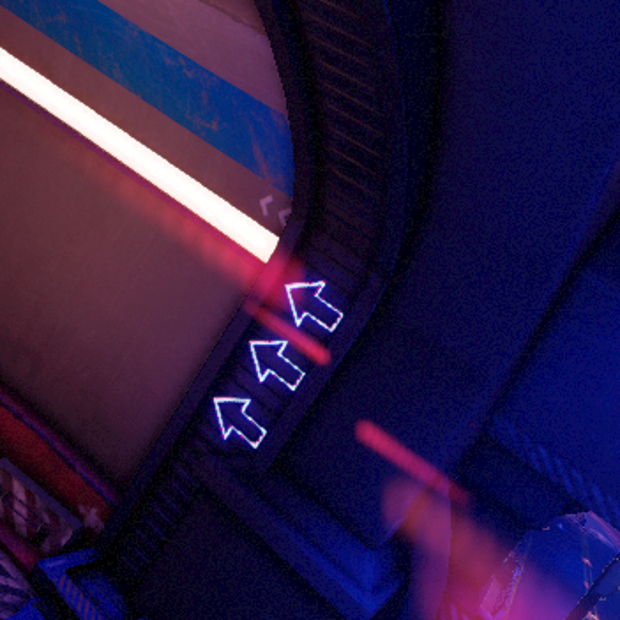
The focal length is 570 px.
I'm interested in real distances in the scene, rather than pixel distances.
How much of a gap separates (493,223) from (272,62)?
14.9 feet

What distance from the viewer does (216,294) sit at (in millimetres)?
13071

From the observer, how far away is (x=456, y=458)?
11.7m

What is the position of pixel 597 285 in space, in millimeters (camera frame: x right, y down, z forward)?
(4696, -362, 9073)

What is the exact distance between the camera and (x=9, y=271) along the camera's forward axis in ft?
49.8

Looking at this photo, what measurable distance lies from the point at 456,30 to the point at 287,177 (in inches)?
205

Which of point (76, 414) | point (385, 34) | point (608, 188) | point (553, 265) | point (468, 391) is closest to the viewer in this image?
point (385, 34)

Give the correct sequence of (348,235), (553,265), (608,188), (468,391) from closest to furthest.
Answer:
(608,188) → (553,265) → (468,391) → (348,235)

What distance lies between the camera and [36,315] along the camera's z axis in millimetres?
14805

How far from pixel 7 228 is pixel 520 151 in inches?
507

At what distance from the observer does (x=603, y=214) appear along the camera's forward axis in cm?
808

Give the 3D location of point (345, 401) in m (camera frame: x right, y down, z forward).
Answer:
(0.71, 1.83, 10.81)

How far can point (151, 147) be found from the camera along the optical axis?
45.1 feet

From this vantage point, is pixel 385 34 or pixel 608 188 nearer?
pixel 385 34

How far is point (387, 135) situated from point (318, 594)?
773 centimetres

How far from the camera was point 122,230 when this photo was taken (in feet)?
46.6

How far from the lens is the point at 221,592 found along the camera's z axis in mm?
10727

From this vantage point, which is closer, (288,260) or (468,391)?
(468,391)

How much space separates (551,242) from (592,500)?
20.5 ft

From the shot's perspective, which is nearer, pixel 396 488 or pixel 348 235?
pixel 396 488

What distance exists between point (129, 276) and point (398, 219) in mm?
7334

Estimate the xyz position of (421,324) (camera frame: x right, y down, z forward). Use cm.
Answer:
(207, 31, 1037)

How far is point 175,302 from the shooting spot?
13463 mm
